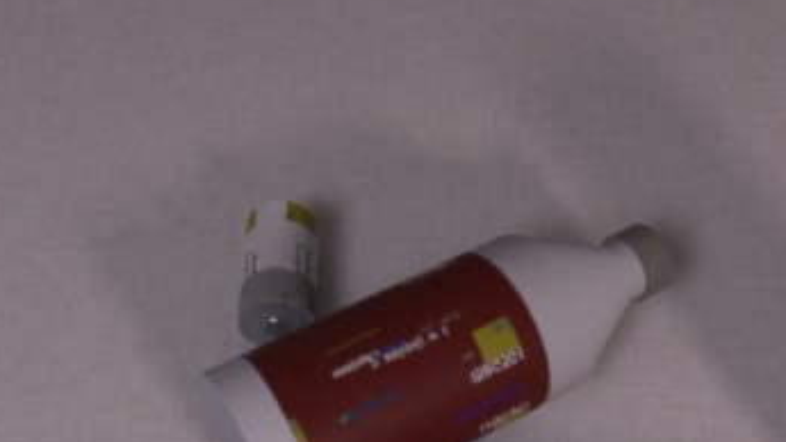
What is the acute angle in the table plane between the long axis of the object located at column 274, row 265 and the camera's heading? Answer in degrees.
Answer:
1 degree
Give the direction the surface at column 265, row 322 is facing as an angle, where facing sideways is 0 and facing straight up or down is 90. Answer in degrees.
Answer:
3 degrees
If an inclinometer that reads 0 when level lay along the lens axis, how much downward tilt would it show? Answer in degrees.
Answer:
44 degrees
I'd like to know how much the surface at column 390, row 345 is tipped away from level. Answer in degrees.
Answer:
12 degrees
